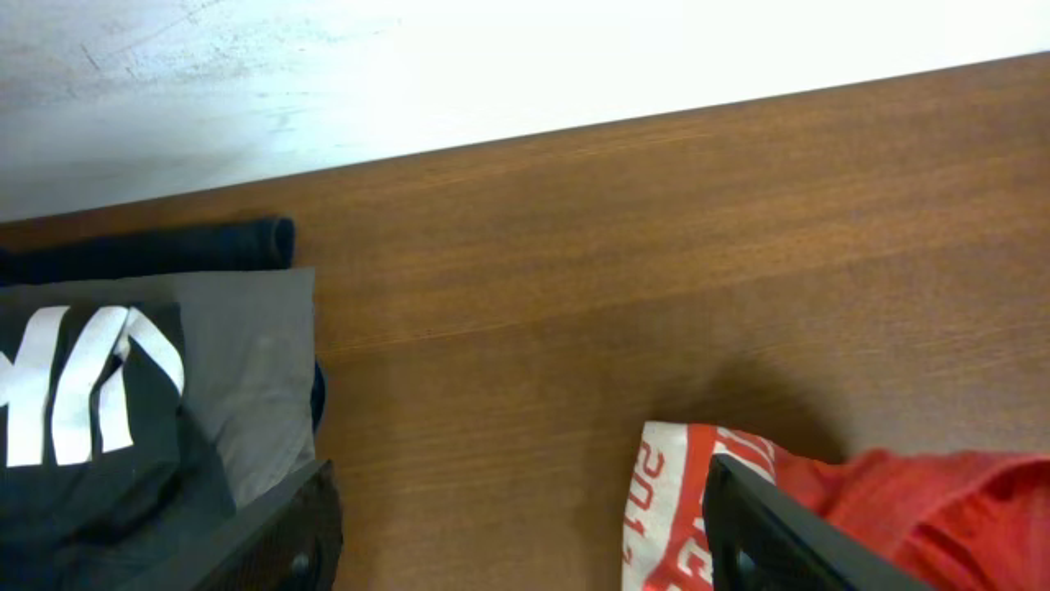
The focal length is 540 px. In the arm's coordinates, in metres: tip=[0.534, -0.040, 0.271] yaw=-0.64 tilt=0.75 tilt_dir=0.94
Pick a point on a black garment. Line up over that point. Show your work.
Black garment: pixel (100, 514)
Spot straight below the gripper: (526, 464)
Error right in the image: about -0.210 m
Error up in the image: about -0.024 m
Image right, in the arm's axes = (cos(yaw), sin(yaw)) = (cos(-0.64), sin(-0.64)) = (0.802, -0.597)
Image up, in the arm's axes = (-sin(yaw), cos(yaw)) = (0.597, 0.802)
Move = error right * image right + error up * image up = -0.210 * (0.802, -0.597) + (-0.024) * (0.597, 0.802) = (-0.183, 0.106) m
New position = tip + move = (0.534, -0.040) + (-0.183, 0.106) = (0.351, 0.066) m
Distance to move = sqrt((-0.183)^2 + 0.106^2) = 0.211 m
Lined up before moving (within 0.02 m)? 0.211 >= 0.02, so no
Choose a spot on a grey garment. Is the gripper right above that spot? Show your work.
Grey garment: pixel (246, 309)
Spot straight below the gripper: (526, 464)
Error right in the image: about -0.167 m
Error up in the image: about 0.087 m
Image right, in the arm's axes = (cos(yaw), sin(yaw)) = (cos(-0.64), sin(-0.64)) = (0.802, -0.597)
Image up, in the arm's axes = (-sin(yaw), cos(yaw)) = (0.597, 0.802)
Move = error right * image right + error up * image up = -0.167 * (0.802, -0.597) + 0.087 * (0.597, 0.802) = (-0.082, 0.169) m
New position = tip + move = (0.534, -0.040) + (-0.082, 0.169) = (0.452, 0.129) m
Distance to move = sqrt((-0.082)^2 + 0.169^2) = 0.188 m
Lined up (within 0.02 m)? 0.188 >= 0.02, so no
